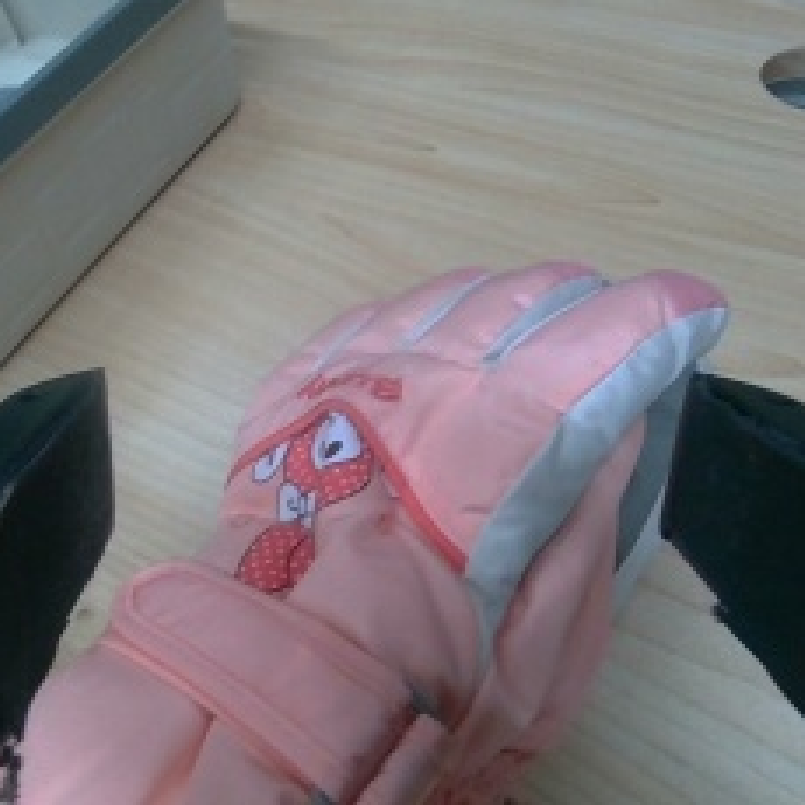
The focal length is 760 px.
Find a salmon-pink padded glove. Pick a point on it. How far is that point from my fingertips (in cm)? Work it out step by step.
Where the fingertips would meet: pixel (373, 428), depth ≈ 11.2 cm
Salmon-pink padded glove: pixel (355, 659), depth ≈ 13.0 cm
Forward = object depth - fingertip depth = 13.0 - 11.2 = 1.8 cm
Right of the fingertips ≈ -0.2 cm
Down from the fingertips ≈ 4.1 cm
Distance = √(forward² + right² + down²) = √(1.8² + (-0.2)² + 4.1²) = 4.5 cm
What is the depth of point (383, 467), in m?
0.163
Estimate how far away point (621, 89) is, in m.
0.353
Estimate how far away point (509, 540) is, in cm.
15.0
